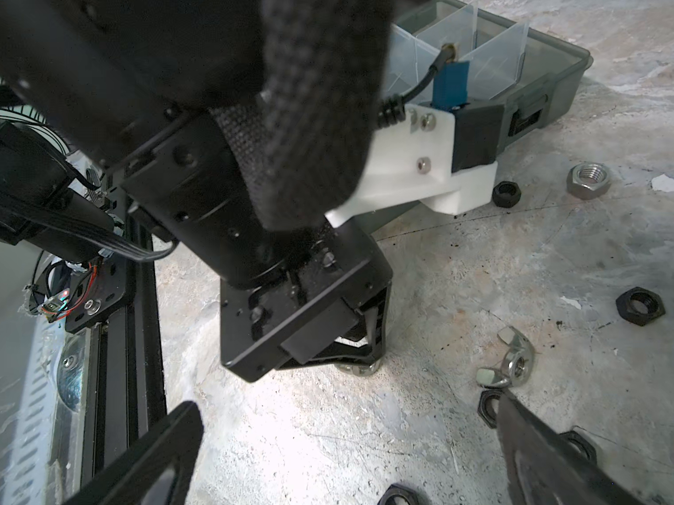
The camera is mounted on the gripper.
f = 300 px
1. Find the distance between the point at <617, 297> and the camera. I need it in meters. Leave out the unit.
0.179
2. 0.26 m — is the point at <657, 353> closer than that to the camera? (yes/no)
yes
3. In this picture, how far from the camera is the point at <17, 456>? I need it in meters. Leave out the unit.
0.256
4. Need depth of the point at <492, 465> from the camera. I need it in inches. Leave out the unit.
6.3
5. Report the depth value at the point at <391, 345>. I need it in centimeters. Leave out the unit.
20.9
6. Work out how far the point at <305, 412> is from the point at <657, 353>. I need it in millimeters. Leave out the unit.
209
